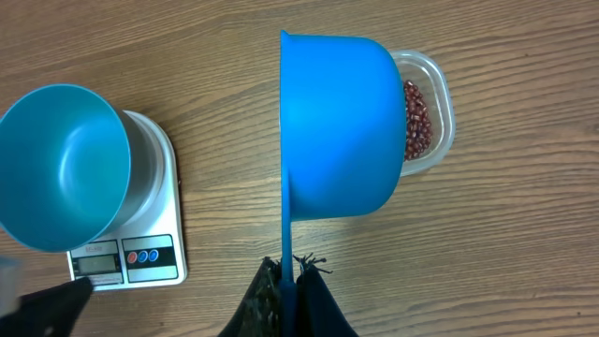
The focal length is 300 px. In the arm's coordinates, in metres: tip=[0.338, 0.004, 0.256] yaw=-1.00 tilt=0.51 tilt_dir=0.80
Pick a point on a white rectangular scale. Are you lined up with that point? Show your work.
White rectangular scale: at (134, 257)
Where the gripper would land: (327, 212)
Offset right in the image: about -0.235 m
Offset up in the image: about -0.057 m
Image right, in the arm's axes = (cos(yaw), sin(yaw)) = (cos(-1.00), sin(-1.00)) = (0.540, -0.841)
Image up, in the arm's axes = (-sin(yaw), cos(yaw)) = (0.841, 0.540)
Move = offset right * image right + offset up * image up = -0.235 * (0.540, -0.841) + (-0.057) * (0.841, 0.540) = (-0.175, 0.167) m
Goal = tip + move = (0.338, 0.004) + (-0.175, 0.167) = (0.163, 0.171) m
Distance to move = sqrt((-0.175)^2 + 0.167^2) = 0.242 m
Lined up (within 0.02 m)? 0.242 >= 0.02, so no
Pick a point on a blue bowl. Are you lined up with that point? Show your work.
Blue bowl: at (65, 144)
Where the gripper would land: (327, 212)
Offset right in the image: about -0.312 m
Offset up in the image: about 0.080 m
Image right, in the arm's axes = (cos(yaw), sin(yaw)) = (cos(-1.00), sin(-1.00)) = (0.540, -0.841)
Image up, in the arm's axes = (-sin(yaw), cos(yaw)) = (0.841, 0.540)
Move = offset right * image right + offset up * image up = -0.312 * (0.540, -0.841) + 0.080 * (0.841, 0.540) = (-0.101, 0.306) m
Goal = tip + move = (0.338, 0.004) + (-0.101, 0.306) = (0.237, 0.310) m
Distance to move = sqrt((-0.101)^2 + 0.306^2) = 0.322 m
Lined up (within 0.02 m)? 0.322 >= 0.02, so no
